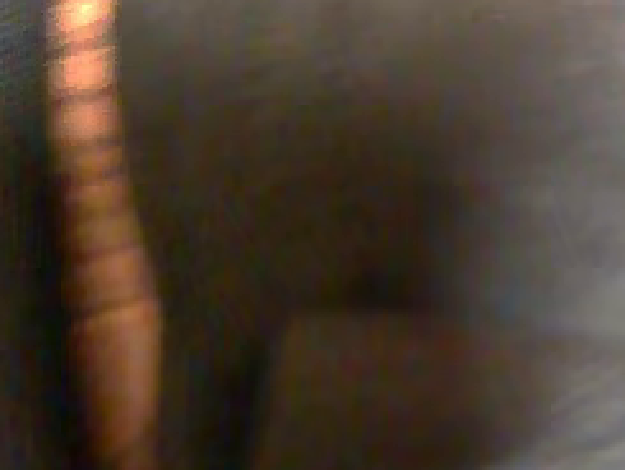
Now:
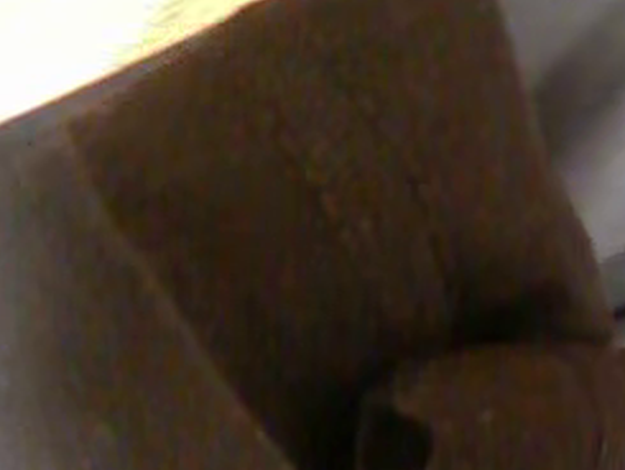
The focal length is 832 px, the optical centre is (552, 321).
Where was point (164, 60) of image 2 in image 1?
out of view
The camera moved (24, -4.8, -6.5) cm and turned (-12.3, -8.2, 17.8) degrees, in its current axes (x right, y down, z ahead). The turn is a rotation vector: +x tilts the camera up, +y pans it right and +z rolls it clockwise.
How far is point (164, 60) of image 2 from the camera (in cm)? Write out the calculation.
Match in image 1: out of view, so can't triangulate
Depth ≈ 14.7 cm
